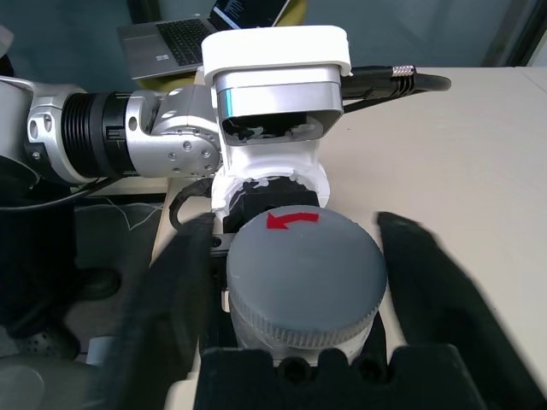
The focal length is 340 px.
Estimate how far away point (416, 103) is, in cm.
53.0
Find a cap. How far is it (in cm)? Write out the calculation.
Location: (306, 272)
Endpoints: (227, 277), (385, 277)
Size in the image = 385 - 227 = 158 px
Actual size ~ 5.1 cm
Depth = focal length * actual size / size in the image = 340 * 5.1 / 158 = 11.0 cm
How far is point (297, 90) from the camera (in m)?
0.13
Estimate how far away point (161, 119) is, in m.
0.22
